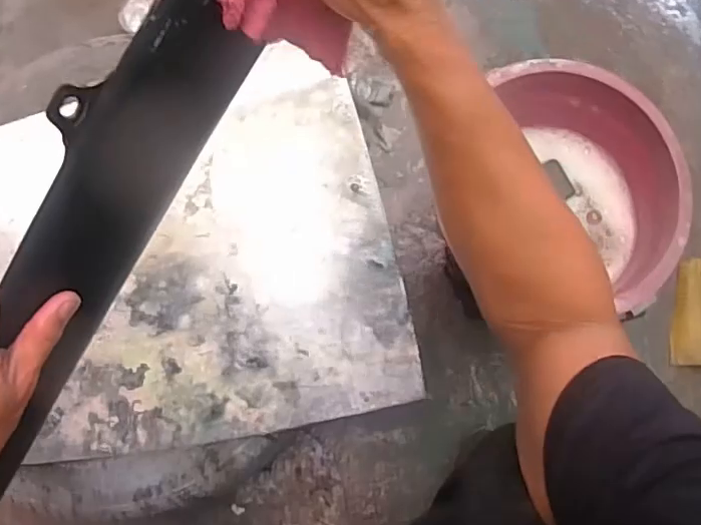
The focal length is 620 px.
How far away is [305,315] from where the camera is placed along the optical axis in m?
0.583

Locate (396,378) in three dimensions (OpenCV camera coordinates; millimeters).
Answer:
(44, 108, 567)

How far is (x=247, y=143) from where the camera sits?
2.097ft

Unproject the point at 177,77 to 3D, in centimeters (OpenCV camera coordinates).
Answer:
(-8.7, -9.4, 29.4)

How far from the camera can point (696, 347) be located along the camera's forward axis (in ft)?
2.374

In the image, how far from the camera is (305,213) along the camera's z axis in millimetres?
616

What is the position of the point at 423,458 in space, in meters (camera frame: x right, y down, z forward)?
(0.094, 0.243, 0.733)

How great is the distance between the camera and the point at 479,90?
1.053 ft

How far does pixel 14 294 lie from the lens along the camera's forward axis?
292 millimetres

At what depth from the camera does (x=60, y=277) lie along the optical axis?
0.311 metres

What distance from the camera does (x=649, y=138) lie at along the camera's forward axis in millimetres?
595

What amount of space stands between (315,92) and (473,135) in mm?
362

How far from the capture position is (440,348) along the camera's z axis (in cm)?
73.2
